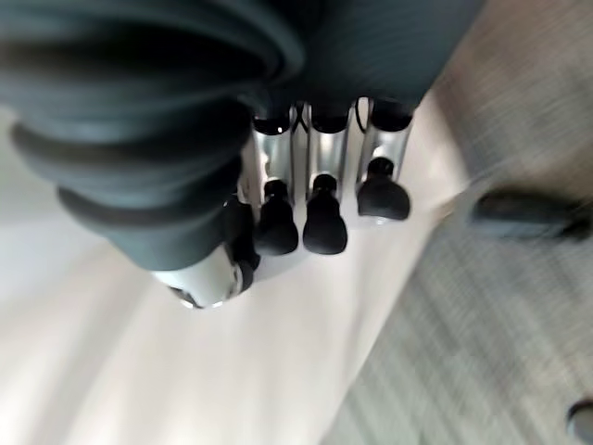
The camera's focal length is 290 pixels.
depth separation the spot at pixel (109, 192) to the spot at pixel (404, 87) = 2.0 cm
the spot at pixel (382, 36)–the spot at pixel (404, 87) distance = 1.8 cm
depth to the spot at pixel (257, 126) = 10.3 cm
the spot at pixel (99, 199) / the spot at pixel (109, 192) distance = 0.4 cm
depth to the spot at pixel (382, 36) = 5.7 cm
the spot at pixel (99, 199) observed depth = 5.4 cm
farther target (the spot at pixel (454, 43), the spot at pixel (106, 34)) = the spot at pixel (454, 43)
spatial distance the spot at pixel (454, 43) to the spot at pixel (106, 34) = 6.7 cm
